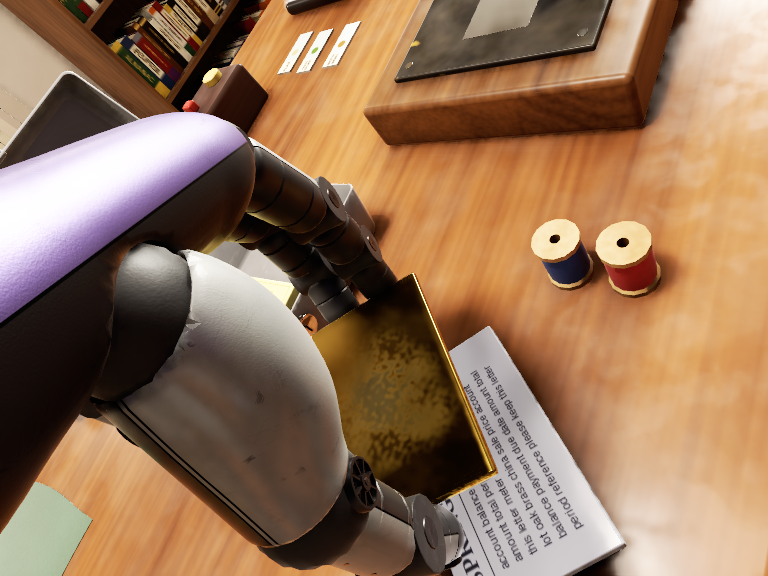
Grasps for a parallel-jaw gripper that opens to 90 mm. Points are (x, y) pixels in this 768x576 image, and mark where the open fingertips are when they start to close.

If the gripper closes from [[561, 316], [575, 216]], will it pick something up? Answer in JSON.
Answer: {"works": true}

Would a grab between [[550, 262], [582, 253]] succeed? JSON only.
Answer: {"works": false, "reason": "too_narrow"}

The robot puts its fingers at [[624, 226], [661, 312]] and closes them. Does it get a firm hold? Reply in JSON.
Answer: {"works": true}

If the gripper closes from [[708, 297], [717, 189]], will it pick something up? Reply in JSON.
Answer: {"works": false, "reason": "misses"}

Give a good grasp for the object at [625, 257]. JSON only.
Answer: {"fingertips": [[610, 310], [655, 232]]}

